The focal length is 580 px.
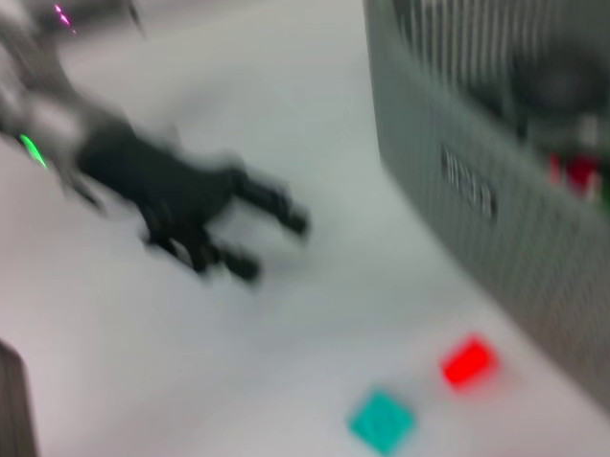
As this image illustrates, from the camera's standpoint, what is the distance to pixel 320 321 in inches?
15.70

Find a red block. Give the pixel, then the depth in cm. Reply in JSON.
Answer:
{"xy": [468, 361], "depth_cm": 36.3}

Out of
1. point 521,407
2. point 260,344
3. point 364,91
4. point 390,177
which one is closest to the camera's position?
point 521,407

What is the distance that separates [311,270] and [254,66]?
0.875 ft

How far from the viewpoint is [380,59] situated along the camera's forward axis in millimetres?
378

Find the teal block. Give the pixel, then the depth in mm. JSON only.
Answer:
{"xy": [383, 422], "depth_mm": 348}

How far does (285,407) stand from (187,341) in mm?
87

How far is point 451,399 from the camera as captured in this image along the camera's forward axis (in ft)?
1.16

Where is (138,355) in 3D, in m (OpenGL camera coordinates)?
(-0.115, -0.088, -0.404)

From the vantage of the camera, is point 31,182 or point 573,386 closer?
point 573,386

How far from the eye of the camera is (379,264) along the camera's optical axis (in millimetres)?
420

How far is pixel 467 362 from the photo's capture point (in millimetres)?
362

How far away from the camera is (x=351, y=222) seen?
448 millimetres

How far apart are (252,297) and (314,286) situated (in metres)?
0.04

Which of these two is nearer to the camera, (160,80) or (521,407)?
(521,407)

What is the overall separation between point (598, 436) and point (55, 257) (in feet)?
1.32

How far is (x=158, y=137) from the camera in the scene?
0.55 metres

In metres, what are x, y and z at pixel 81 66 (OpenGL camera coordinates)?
(-0.245, 0.177, -0.645)

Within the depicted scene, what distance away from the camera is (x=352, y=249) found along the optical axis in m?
0.43

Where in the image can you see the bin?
(458, 181)
